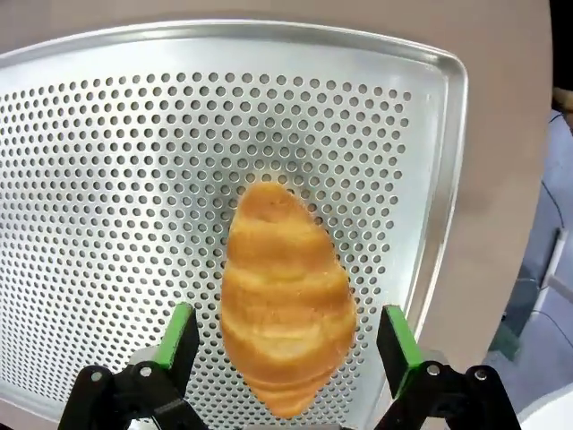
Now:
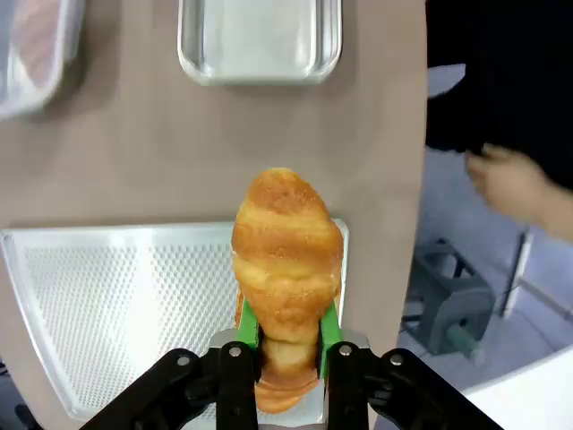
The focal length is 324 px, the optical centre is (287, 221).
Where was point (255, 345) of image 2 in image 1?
on the gripper
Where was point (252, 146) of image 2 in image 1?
out of view
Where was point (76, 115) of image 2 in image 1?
out of view
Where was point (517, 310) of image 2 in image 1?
[545, 313]
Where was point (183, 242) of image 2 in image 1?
[145, 68]
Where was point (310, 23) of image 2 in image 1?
out of view
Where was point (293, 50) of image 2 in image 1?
out of view
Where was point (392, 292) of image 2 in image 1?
[518, 221]
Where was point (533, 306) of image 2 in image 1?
[560, 310]
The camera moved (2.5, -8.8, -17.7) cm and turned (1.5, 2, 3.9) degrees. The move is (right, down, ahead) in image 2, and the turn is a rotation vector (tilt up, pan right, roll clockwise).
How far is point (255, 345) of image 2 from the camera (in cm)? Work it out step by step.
Same point in image 1: it moves with the camera, so can't triangulate
Depth by eye ≈ 10.6 cm
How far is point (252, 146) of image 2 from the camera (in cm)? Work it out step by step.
Same point in image 1: out of view, so can't triangulate
Depth by eye ≈ 29.8 cm
